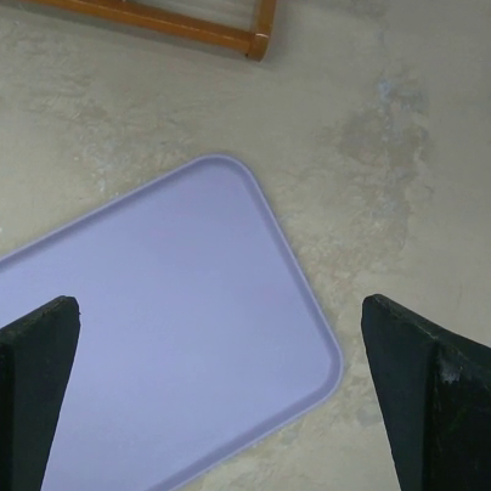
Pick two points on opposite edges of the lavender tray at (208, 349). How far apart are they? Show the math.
True span ≈ 22.2 cm
Edges: (48, 234), (178, 485)
Span in the image = √((178 − 48)² + (485 − 234)²) = 283 px
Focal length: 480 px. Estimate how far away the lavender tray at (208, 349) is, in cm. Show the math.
Distance = focal length × true span ÷ span in the image = 480 × 22.2 ÷ 283 = 37.7 cm
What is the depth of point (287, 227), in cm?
39.5
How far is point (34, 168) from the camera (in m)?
0.363
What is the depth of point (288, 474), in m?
0.401
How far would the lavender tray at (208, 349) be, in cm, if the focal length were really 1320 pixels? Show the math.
Distance = focal length × true span ÷ span in the image = 1320 × 22.2 ÷ 283 = 103.5 cm
